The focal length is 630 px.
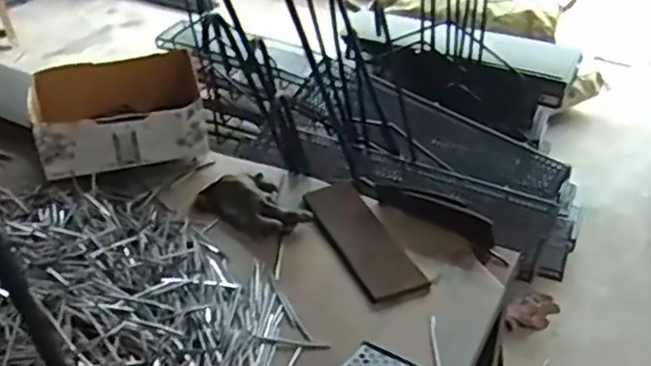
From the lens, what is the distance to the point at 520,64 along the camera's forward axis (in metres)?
1.627

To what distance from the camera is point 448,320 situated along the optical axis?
2.599 feet

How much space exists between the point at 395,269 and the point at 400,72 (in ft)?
2.794

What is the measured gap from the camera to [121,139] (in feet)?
3.341

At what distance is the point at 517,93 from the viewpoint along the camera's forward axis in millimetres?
1565

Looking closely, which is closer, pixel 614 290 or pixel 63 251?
pixel 63 251

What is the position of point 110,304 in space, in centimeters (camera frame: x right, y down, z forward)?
(-26.3, 14.8, 77.0)

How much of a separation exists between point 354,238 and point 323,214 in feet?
0.211

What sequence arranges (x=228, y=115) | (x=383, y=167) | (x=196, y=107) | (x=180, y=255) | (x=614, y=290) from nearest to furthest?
(x=180, y=255), (x=196, y=107), (x=383, y=167), (x=614, y=290), (x=228, y=115)

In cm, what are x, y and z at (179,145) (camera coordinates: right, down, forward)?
(-24.8, -6.3, 106.5)

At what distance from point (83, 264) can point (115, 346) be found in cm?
13.2

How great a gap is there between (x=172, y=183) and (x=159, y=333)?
0.361 meters

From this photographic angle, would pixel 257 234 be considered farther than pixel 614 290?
No

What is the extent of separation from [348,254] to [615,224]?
105.1cm

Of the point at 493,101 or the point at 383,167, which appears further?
the point at 493,101

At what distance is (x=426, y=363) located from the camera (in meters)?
0.758

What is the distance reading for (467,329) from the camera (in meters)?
0.785

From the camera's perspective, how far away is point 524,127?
1.655 m

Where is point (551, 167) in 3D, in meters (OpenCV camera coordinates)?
(0.454, -0.032, 1.262)

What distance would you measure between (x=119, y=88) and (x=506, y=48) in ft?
3.306

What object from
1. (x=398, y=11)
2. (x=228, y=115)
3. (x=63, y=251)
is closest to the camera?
(x=63, y=251)

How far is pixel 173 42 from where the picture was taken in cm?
198.9

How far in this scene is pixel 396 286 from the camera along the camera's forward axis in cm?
85.3
